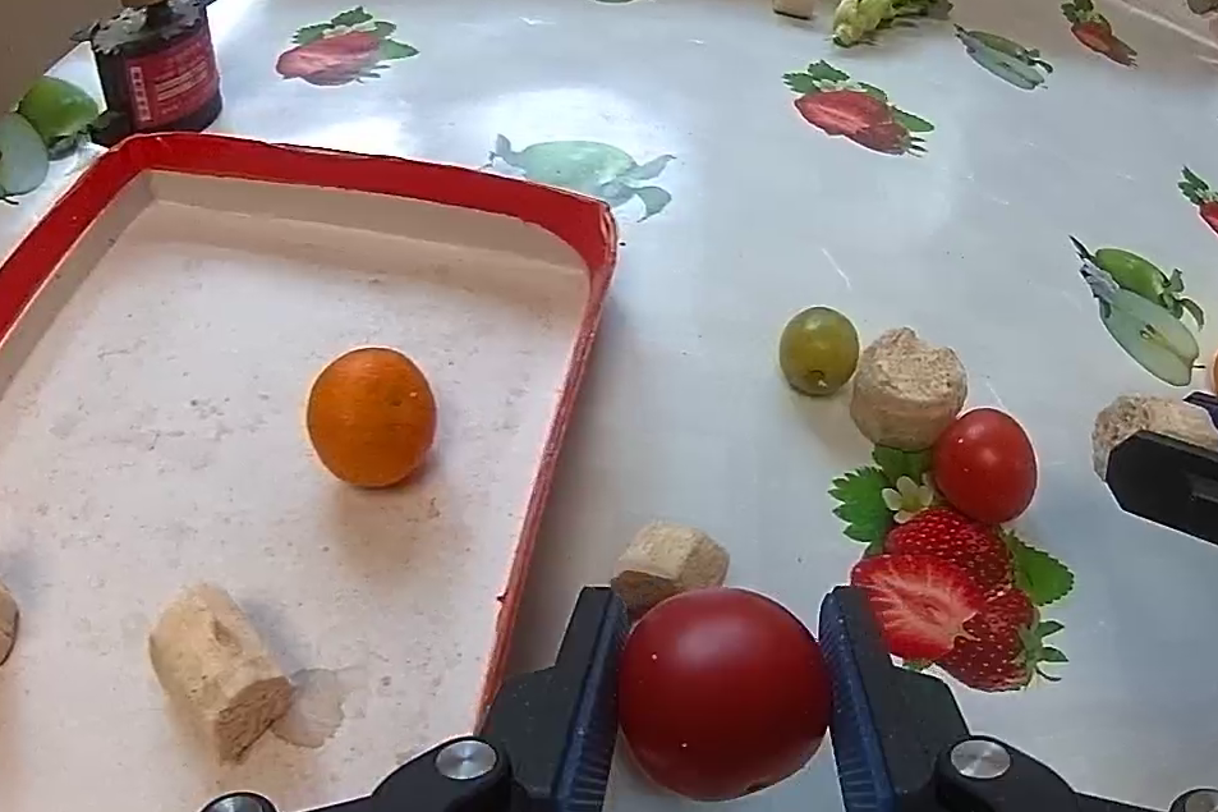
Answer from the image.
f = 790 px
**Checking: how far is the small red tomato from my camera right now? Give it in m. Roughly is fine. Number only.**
0.22

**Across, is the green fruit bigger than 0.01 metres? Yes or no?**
Yes.

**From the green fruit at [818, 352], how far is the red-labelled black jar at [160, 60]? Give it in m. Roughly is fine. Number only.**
0.30

